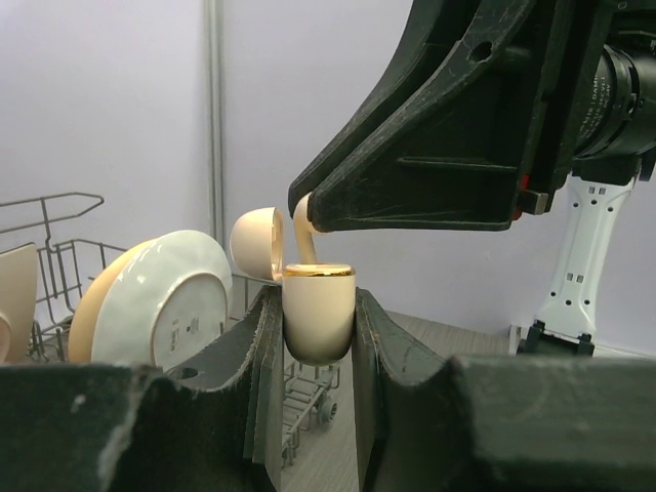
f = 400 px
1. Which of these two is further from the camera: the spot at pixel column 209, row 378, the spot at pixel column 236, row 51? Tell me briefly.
That would be the spot at pixel column 236, row 51.
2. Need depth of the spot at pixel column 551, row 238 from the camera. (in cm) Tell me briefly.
I'd estimate 72.1 cm.
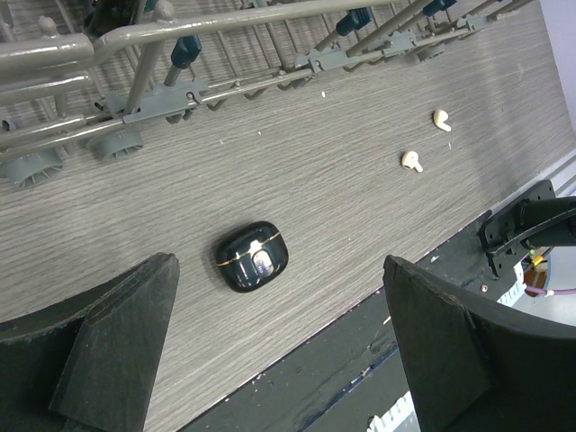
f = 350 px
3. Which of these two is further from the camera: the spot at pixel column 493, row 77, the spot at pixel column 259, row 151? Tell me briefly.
That would be the spot at pixel column 493, row 77.
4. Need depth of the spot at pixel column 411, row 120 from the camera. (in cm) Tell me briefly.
I'd estimate 38.4 cm.
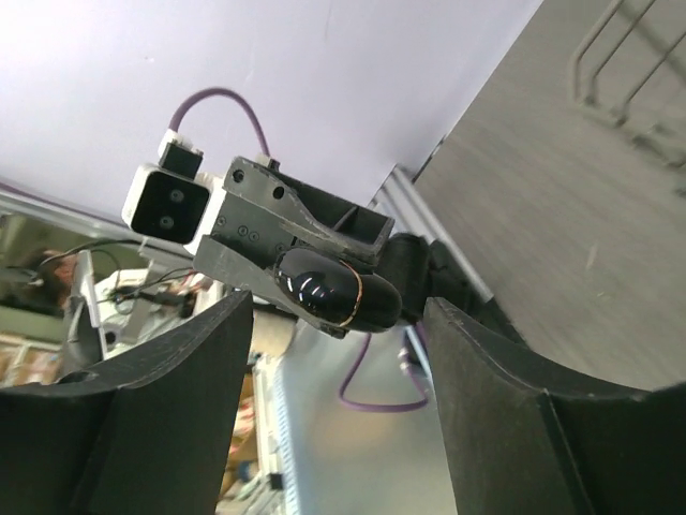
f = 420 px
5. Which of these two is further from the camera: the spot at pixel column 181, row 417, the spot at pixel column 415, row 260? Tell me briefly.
That would be the spot at pixel column 415, row 260.
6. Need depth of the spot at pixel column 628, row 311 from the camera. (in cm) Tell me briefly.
I'd estimate 34.2 cm.
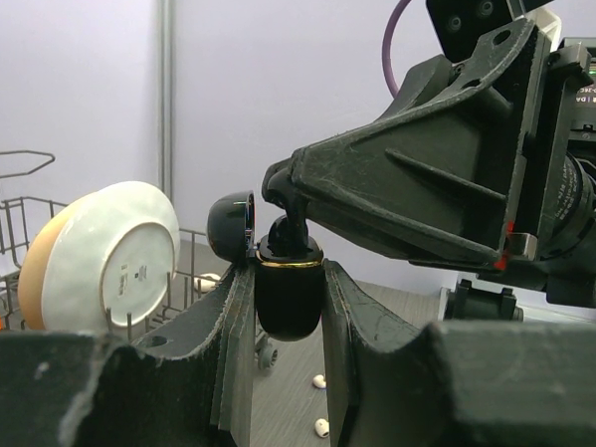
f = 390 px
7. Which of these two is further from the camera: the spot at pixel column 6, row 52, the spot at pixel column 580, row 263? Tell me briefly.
That would be the spot at pixel column 6, row 52.
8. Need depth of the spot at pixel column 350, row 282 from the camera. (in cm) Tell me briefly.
I'd estimate 11.7 cm.
